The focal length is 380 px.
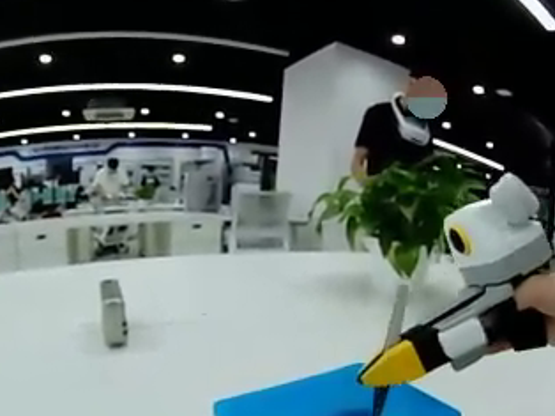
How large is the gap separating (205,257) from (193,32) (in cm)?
304.3

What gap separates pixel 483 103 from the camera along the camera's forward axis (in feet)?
12.461

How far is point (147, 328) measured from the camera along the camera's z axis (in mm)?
521

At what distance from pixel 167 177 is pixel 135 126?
919 millimetres

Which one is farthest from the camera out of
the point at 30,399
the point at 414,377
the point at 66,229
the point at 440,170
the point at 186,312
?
the point at 66,229

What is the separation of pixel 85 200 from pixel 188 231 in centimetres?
283.7

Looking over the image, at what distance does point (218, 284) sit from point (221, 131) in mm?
4714

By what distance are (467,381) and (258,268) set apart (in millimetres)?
673

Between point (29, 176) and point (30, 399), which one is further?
point (29, 176)

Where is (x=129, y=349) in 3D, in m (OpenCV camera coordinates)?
(-0.197, 0.176, 0.438)

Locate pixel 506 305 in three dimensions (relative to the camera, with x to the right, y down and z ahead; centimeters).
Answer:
(16.1, 5.7, 22.0)

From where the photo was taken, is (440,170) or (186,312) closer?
(186,312)

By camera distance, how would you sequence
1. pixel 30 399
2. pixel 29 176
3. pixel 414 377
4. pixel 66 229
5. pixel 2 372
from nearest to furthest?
pixel 414 377 → pixel 30 399 → pixel 2 372 → pixel 66 229 → pixel 29 176

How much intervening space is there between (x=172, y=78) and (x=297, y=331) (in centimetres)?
467.6

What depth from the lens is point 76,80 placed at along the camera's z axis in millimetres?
4044

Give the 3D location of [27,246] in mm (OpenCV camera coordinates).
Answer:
(-1676, 138, 2115)

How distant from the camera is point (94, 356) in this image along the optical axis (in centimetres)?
41.0

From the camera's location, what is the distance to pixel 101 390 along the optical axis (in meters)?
0.330

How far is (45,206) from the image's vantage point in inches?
177.43

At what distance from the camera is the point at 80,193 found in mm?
4694

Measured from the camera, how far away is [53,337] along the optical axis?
0.460 meters

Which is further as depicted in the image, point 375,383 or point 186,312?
point 186,312

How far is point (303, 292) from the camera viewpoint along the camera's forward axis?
2.508ft
